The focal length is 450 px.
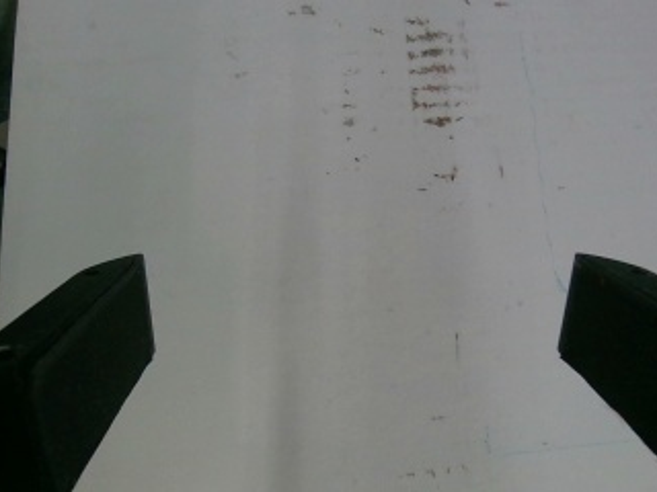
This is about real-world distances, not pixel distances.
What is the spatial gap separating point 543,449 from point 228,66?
27.7 cm

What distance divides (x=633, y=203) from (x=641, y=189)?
0.012m

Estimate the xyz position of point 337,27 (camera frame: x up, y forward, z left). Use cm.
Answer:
(13.2, 26.8, -0.5)

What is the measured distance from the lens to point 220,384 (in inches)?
8.91

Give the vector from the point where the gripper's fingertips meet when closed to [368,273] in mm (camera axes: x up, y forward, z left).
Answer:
(-9, 134, -16)

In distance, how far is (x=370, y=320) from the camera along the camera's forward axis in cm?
24.3

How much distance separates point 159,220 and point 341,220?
99 millimetres

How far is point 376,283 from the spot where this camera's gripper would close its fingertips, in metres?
0.137

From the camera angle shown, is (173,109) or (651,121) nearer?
(173,109)

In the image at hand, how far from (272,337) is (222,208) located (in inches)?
2.92

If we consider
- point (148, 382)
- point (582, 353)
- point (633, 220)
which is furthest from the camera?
point (633, 220)

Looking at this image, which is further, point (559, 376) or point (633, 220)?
point (633, 220)

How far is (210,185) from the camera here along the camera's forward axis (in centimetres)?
24.2

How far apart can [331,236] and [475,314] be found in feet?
0.302

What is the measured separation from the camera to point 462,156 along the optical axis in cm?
26.7

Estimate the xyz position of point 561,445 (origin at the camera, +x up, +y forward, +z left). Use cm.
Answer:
(-11.1, 24.9, -12.8)

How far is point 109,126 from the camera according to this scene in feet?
0.782

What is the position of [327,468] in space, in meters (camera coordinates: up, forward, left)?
(-0.114, 0.228, 0.001)

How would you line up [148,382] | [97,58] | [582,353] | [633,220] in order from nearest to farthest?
[582,353], [148,382], [97,58], [633,220]

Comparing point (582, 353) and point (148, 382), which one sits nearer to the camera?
point (582, 353)

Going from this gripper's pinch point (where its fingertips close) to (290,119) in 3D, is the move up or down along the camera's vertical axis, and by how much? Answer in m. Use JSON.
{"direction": "up", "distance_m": 0.078}

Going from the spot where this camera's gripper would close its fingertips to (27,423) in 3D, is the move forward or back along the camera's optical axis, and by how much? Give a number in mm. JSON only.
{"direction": "back", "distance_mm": 55}

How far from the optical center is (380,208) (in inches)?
10.00

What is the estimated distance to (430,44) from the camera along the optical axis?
0.903ft

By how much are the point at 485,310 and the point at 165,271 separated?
17.7 cm

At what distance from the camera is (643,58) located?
0.977 feet

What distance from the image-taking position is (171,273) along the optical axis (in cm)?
23.1
